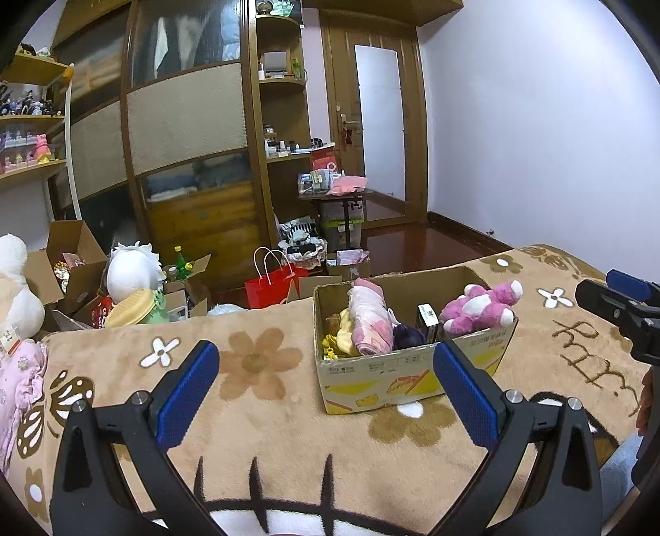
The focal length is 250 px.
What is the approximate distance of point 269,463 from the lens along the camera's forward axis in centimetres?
22.2

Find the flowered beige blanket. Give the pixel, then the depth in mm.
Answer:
[264, 412], 289 mm

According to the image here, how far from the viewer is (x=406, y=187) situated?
2.14 m

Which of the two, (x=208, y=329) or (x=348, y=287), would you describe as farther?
(x=208, y=329)

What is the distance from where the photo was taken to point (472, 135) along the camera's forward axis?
5.006ft

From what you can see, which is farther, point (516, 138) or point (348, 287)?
point (516, 138)

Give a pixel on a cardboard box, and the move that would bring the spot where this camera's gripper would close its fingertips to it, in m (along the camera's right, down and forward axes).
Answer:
(371, 371), offset (0.046, 0.069, 0.111)

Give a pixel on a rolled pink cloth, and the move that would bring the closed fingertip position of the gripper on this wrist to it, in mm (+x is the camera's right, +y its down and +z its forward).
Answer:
(369, 326), offset (45, 24, 129)

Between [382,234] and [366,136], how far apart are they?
33.46 inches

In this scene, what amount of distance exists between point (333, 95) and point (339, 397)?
199.8 cm

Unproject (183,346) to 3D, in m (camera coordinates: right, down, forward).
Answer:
(-0.258, 0.140, 0.394)

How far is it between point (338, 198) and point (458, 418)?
1286 mm

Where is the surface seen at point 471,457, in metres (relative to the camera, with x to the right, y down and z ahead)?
(0.164, 0.213, 0.193)

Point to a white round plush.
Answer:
[132,272]

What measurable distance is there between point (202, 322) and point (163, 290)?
0.60 meters

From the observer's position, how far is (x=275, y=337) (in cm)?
42.1

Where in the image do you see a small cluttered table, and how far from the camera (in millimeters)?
(338, 194), 1204 millimeters

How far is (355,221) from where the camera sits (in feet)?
5.57

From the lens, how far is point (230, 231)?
1354 mm

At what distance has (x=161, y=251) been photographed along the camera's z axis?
4.123 feet

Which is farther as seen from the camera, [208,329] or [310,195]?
[310,195]

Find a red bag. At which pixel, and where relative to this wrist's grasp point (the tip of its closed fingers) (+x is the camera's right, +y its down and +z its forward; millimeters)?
(274, 285), offset (-185, 20, 771)

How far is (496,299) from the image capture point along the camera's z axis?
24.3 centimetres
